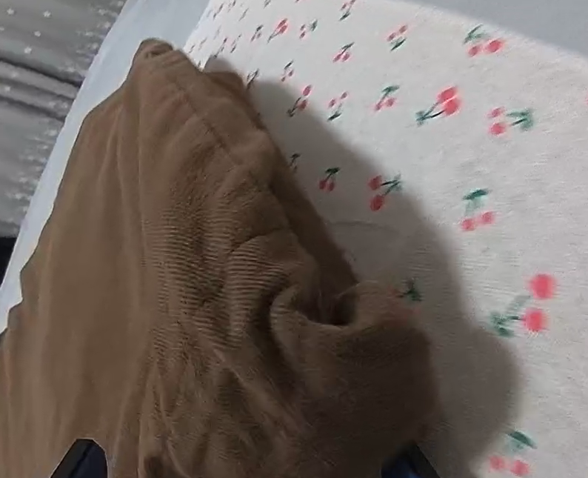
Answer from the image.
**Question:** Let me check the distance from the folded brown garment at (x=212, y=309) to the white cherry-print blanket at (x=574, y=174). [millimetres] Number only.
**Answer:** 119

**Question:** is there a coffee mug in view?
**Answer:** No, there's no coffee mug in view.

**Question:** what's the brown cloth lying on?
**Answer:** white fabric with a cherry print

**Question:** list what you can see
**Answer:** brown ribbed cloth, white cherry-print fabric, grey patterned fabric at top left, dark gripper tips

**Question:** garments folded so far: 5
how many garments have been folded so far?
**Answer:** 5 garments have been folded so far.

